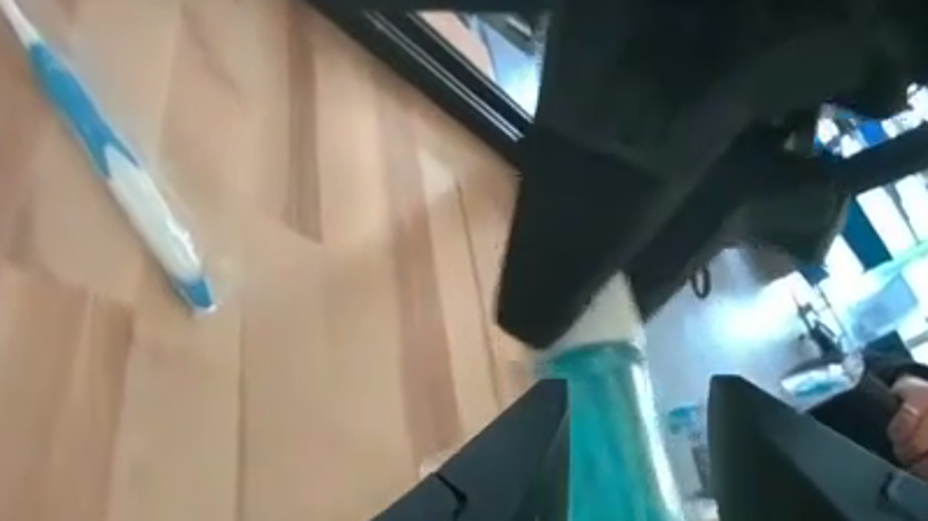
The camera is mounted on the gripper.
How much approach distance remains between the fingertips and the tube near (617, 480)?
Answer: 0.5 centimeters
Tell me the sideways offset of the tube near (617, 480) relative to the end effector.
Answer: left by 0.4 centimeters
